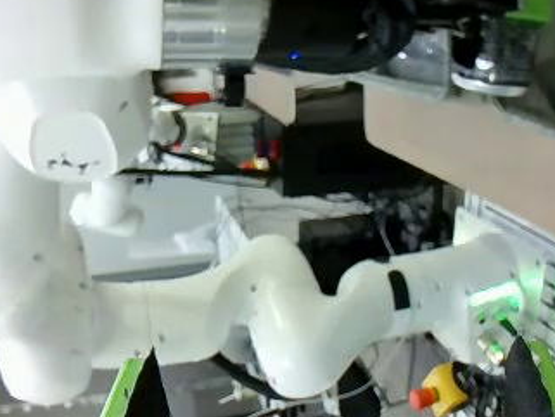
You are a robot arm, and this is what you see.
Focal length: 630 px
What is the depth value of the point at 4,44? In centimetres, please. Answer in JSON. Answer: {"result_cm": 28.8}
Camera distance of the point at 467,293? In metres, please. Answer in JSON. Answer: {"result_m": 0.862}
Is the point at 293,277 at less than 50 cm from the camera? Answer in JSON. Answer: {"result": false}
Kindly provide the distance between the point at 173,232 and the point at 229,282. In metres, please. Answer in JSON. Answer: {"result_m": 2.061}
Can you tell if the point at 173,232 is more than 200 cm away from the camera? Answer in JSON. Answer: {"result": true}
